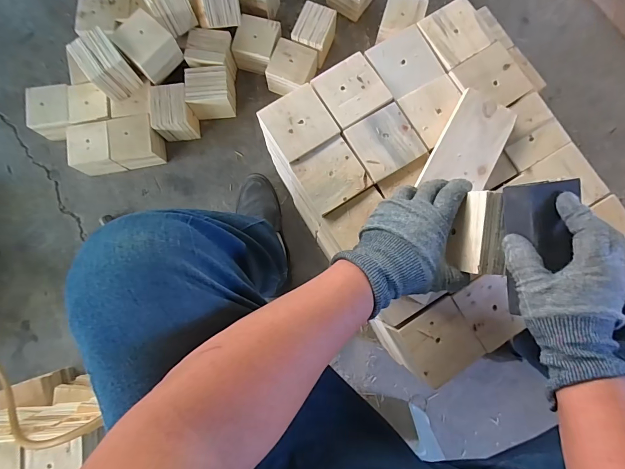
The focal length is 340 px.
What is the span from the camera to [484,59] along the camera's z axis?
20.48 inches

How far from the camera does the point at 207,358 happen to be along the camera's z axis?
0.833ft

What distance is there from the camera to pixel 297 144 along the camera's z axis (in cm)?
50.2

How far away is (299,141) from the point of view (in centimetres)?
50.2

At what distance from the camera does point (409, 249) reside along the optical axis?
0.361 meters

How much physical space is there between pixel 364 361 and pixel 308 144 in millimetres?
494

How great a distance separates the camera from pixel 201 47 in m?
0.782

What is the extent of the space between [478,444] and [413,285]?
59.5 centimetres

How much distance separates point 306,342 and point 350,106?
36.8 cm

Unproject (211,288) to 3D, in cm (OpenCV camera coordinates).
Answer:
(-8.9, 4.7, 30.2)

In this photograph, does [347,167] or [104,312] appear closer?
[104,312]

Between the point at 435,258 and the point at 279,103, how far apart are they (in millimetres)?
322

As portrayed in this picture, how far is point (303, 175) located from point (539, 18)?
848 mm

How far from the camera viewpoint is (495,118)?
1.616 ft

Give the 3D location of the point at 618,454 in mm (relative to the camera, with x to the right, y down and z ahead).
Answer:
(239, 171, 268)

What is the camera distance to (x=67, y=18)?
0.972 metres

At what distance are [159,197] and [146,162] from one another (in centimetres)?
8.7

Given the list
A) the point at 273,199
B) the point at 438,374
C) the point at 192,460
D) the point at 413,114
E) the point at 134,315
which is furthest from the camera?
the point at 273,199

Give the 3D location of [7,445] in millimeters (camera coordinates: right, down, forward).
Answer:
(-426, 295, 480)

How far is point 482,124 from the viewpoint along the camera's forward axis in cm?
49.0

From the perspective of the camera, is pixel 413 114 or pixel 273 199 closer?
pixel 413 114

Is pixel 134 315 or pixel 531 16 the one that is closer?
pixel 134 315

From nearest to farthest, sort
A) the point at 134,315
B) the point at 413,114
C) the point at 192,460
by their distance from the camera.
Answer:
the point at 192,460 < the point at 134,315 < the point at 413,114
